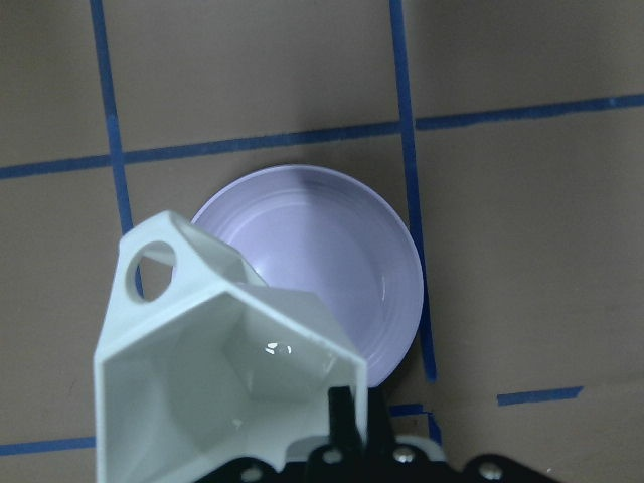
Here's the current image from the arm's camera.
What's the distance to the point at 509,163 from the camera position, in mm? ~381mm.
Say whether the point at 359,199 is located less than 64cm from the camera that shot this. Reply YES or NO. YES.
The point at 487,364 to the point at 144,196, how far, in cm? ~32.2cm.
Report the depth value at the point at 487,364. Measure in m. ~0.398m.
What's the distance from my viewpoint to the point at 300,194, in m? ~0.377m.
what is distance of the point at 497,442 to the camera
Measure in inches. ~15.9in.
